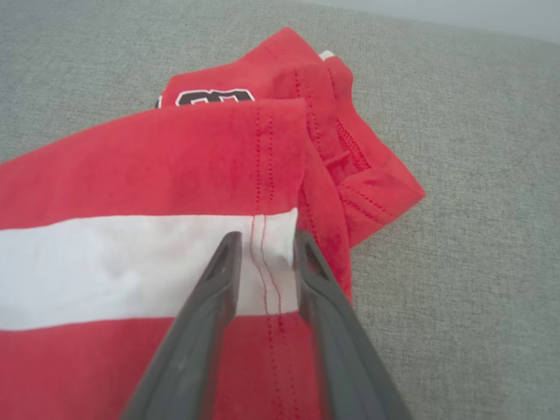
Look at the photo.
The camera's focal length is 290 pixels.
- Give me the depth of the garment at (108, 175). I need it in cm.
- ~12 cm
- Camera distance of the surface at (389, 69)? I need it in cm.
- ~17 cm
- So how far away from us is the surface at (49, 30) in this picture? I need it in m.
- ~0.19 m
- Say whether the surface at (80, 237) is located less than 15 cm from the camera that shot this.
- yes
